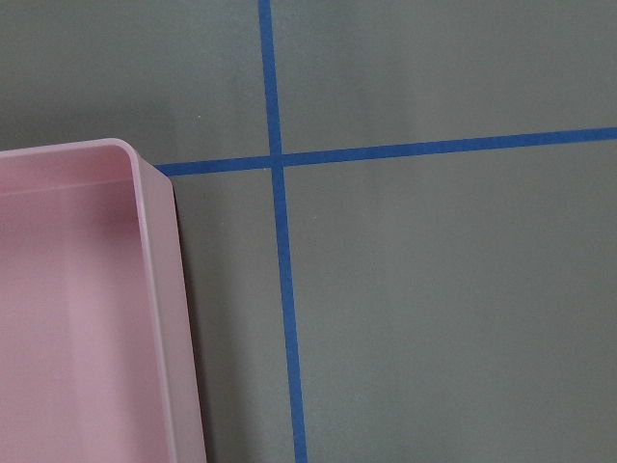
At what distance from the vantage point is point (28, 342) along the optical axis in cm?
36.4

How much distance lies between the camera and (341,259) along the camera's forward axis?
37.0cm

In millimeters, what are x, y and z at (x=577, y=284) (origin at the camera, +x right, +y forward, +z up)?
(225, 373, -45)

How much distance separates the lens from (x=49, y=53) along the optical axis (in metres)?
0.363

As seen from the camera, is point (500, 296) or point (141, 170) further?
point (500, 296)

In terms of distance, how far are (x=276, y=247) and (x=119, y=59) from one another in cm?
20.0

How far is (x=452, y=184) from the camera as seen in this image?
0.370m

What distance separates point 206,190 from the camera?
0.367 meters

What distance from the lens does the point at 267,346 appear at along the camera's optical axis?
0.371m

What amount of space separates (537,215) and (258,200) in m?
0.232

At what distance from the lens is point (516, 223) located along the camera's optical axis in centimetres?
37.2

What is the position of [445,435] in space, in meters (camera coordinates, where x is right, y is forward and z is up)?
(0.114, 0.375, -0.173)

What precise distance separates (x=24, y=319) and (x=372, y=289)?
28.7 cm

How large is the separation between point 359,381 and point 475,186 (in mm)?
189

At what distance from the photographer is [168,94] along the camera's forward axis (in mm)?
365

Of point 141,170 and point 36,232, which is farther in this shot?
point 36,232

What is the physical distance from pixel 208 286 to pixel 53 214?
13.9cm

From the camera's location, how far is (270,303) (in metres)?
0.370

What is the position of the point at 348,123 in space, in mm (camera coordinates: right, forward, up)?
(32, 368, 88)

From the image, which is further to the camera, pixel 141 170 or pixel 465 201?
pixel 465 201

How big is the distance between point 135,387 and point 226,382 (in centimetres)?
7.4
